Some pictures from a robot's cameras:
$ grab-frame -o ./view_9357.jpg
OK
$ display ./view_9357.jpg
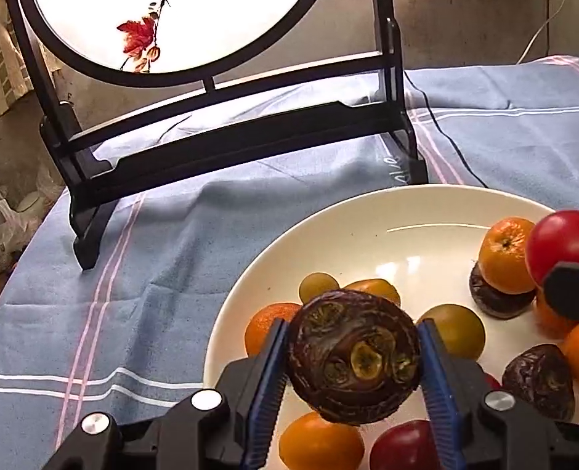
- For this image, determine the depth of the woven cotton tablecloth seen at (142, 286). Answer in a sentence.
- The distance between the lens and the woven cotton tablecloth seen at (142, 286) is 11.8 inches.
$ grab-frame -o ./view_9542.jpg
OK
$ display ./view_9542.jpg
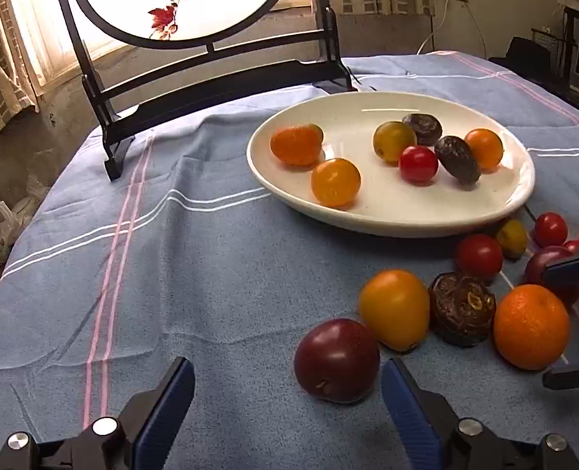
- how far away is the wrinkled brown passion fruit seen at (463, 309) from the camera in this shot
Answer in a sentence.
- The camera sees the wrinkled brown passion fruit seen at (463, 309) at a depth of 5.6 inches.
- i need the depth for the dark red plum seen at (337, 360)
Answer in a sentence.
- Measured from the camera, the dark red plum seen at (337, 360) is 4.8 inches away.
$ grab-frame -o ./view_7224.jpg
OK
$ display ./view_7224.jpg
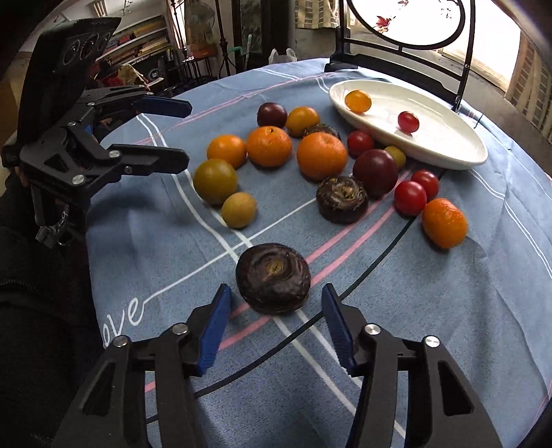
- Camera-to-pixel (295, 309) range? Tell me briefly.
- Pixel (295, 309) is at a depth of 4.5 inches.
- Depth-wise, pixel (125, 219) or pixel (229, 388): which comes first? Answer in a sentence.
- The nearer to the camera, of pixel (125, 219) and pixel (229, 388), is pixel (229, 388).
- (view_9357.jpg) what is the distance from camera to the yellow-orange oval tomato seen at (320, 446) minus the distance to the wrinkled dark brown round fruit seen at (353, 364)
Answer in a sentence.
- The difference in camera distance, the yellow-orange oval tomato seen at (320, 446) minus the wrinkled dark brown round fruit seen at (353, 364), is 1.8 inches.
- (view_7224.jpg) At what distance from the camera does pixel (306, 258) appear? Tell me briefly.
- The z-distance from the camera to pixel (306, 258) is 5.6 inches.
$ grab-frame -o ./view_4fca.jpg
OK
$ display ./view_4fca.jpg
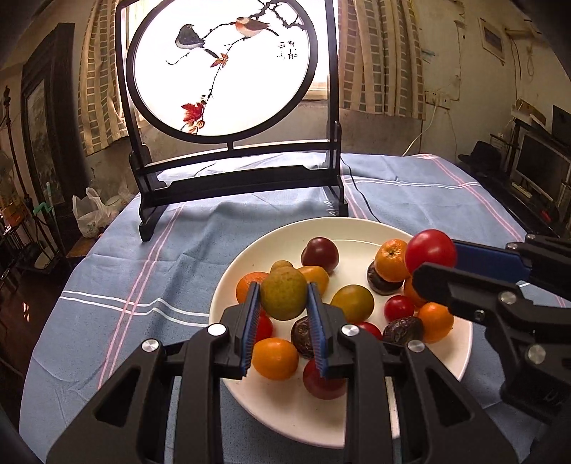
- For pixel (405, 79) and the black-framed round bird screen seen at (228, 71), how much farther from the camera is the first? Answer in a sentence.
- The camera's distance to pixel (405, 79) is greater than its distance to the black-framed round bird screen seen at (228, 71) by 15.1 inches.
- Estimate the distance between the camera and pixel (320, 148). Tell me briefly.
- Looking through the camera, pixel (320, 148) is about 13.2 inches away.
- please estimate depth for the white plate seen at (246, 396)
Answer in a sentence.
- The estimated depth of the white plate seen at (246, 396) from the camera is 4.9 inches.
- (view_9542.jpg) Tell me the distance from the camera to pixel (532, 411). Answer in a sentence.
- Relative to the camera, pixel (532, 411) sits at a depth of 4.2 inches.
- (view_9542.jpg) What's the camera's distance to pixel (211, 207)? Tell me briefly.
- The distance from the camera to pixel (211, 207) is 10.9 inches.
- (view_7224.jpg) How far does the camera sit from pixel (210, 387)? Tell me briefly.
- Measured from the camera, pixel (210, 387) is 3.7 inches away.
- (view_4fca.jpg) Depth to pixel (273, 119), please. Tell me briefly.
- Along the camera's viewing axis, pixel (273, 119) is 12.2 inches out.
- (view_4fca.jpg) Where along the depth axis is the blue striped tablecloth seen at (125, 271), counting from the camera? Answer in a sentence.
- The distance from the camera to the blue striped tablecloth seen at (125, 271) is 10.2 inches.
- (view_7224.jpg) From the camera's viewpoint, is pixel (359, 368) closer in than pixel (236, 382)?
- yep
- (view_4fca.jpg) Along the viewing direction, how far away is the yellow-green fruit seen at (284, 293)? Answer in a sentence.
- Measured from the camera, the yellow-green fruit seen at (284, 293) is 4.2 inches away.
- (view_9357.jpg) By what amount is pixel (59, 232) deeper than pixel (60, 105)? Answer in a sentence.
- Subtracting the depth of pixel (60, 105) from that of pixel (59, 232) gives 2.6 inches.
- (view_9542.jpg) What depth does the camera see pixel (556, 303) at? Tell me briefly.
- Looking through the camera, pixel (556, 303) is about 4.6 inches away.
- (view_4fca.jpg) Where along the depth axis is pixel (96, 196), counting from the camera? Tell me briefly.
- The range from the camera to pixel (96, 196) is 30.9 inches.
